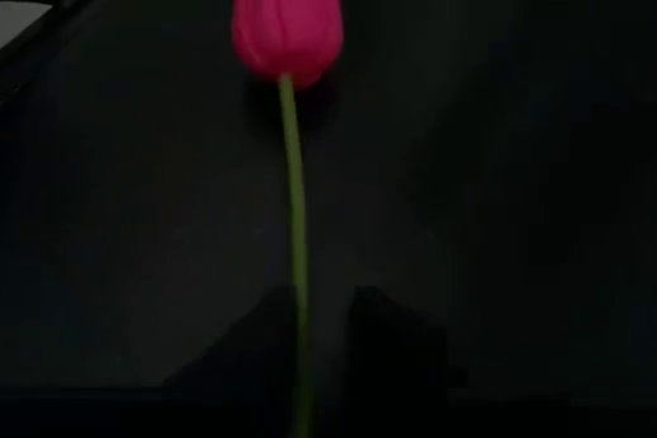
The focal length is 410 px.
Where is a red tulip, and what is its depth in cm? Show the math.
Location: (288, 31)
Endpoints: (234, 44), (341, 44)
Span in pixels = 341 − 234 = 107 px
Real span ≈ 3.1 cm
Depth = focal length × real span / span in pixels = 410 × 3.1 / 107 = 11.9 cm
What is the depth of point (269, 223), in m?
0.112
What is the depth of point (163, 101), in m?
0.130
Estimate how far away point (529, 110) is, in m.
0.122
